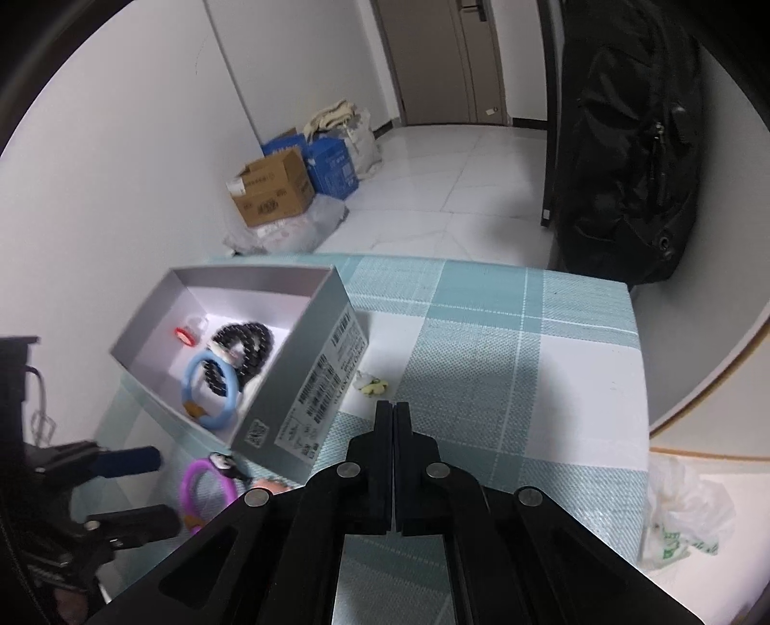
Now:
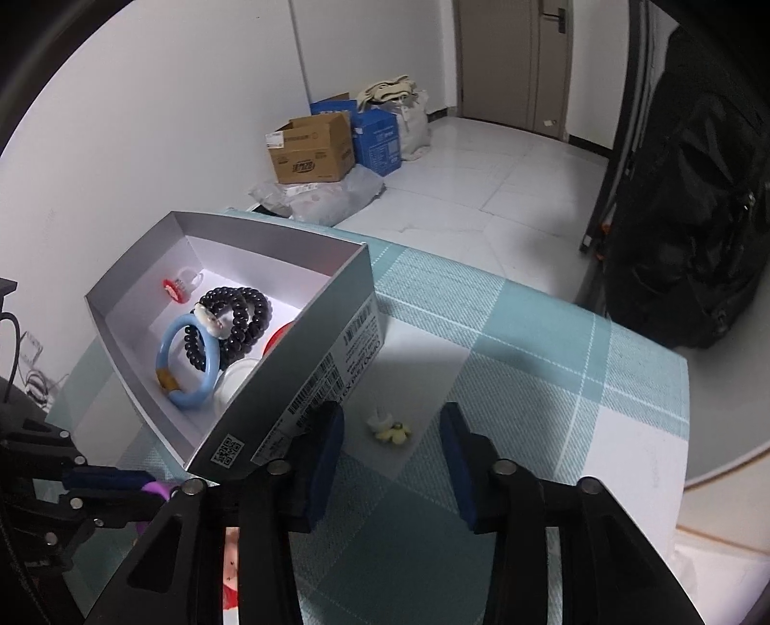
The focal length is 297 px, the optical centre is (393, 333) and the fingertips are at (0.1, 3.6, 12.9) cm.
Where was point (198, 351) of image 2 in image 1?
[217, 381]
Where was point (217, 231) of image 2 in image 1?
[213, 278]
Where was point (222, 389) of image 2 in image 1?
[243, 406]
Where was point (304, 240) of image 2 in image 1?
[284, 272]
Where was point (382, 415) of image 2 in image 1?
[363, 376]
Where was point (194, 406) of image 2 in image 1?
[221, 426]
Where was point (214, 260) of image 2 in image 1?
[215, 304]
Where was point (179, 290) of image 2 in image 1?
[190, 335]
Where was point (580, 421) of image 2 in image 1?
[525, 349]
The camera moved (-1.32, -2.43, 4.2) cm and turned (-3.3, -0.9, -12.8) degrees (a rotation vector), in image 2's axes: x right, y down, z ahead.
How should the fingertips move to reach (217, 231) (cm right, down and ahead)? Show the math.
Same point in image 1: (213, 278)
Lens distortion: significant, but it mostly cancels in the depth
Without the rotation = (213, 278) rotated by (3.3, 0.9, 12.8) degrees = (235, 222)
Shift in x = 235 - 217 = 18 px
Pixels from centre = 235 - 393 = -158 px
Depth = (focal length · move right - pixels from centre · move ahead) / shift = (297 · (-1.32) - (-158) · 4.2) / 18 = (-392.04 - (-663.6)) / 18 = 271.56 / 18 = 15.1 cm
Right of the camera ≈ -10.8 cm
Down from the camera ≈ -6.3 cm
Offset = (right, down, depth) - fingertips = (-10.8, -6.3, 15.1) - (0.1, 3.6, 12.9) = (-10.9, -9.9, 2.2) cm
Would the fingertips close on that exact spot? no
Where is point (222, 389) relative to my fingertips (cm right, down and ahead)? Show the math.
Same point in image 1: (243, 406)
Lens distortion: too large to triangulate
Depth ≈ 13.7 cm
Right of the camera ≈ -9.1 cm
Down from the camera ≈ 3.0 cm
Offset = (right, down, depth) - fingertips = (-9.1, 3.0, 13.7) - (0.1, 3.6, 12.9) = (-9.2, -0.6, 0.8) cm
Would the fingertips close on that exact spot? no
